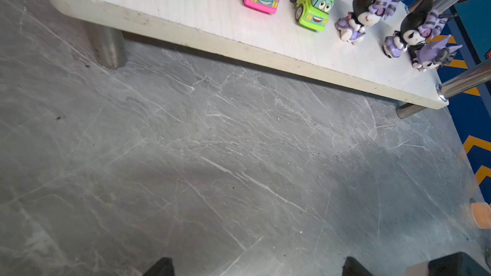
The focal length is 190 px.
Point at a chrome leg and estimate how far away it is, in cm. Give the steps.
Position in the image: (105, 37)
Endpoints: (92, 48), (123, 37)
Size in the image = √((123 - 92)² + (48 - 37)²) = 33 px
True size ≈ 2.3 cm
Distance from the camera = focal length × true size / size in the image = 190 × 2.3 / 33 = 13.2 cm
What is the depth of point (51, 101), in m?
0.136
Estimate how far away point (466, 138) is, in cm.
55.2
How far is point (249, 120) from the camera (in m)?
0.209
